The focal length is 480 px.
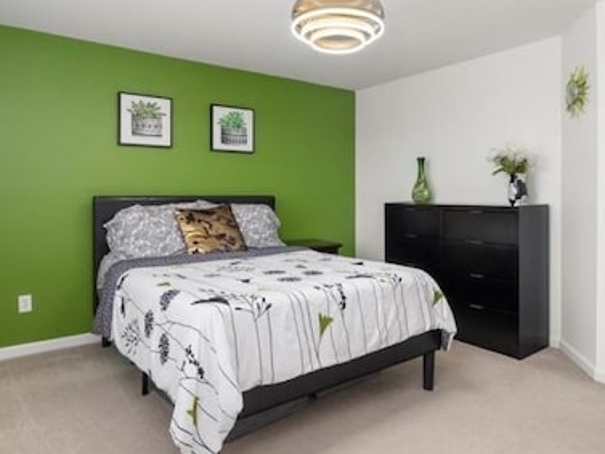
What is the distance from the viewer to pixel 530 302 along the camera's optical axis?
3405 millimetres

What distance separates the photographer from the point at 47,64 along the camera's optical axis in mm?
3582

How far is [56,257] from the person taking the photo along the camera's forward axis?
3713 mm

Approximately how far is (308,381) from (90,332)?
2.28 meters

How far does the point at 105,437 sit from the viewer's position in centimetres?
243

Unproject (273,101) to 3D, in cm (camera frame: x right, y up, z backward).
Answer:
(-28, 127, -475)

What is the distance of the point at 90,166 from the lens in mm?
3796

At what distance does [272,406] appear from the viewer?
7.15ft

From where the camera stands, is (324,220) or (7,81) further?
(324,220)

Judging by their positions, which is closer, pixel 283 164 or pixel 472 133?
pixel 472 133

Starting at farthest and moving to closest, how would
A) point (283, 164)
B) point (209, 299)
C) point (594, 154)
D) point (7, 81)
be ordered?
point (283, 164) → point (7, 81) → point (594, 154) → point (209, 299)

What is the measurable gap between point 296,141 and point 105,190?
192 centimetres

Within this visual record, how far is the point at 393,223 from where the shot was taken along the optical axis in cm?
444

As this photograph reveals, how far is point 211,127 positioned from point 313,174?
1.25 m

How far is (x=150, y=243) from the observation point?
11.5 ft

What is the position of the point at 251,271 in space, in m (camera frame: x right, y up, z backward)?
(-0.30, -0.26, -2.89)

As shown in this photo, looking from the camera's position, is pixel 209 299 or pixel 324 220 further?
pixel 324 220

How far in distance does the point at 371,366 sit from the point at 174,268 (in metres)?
1.35

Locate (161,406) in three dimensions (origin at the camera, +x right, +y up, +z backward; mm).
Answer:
(-764, -976, -2758)

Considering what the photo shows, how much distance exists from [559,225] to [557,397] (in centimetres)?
136

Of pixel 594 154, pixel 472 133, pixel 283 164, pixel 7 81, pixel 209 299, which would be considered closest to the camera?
pixel 209 299

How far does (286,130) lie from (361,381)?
8.93 ft

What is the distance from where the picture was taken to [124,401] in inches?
111
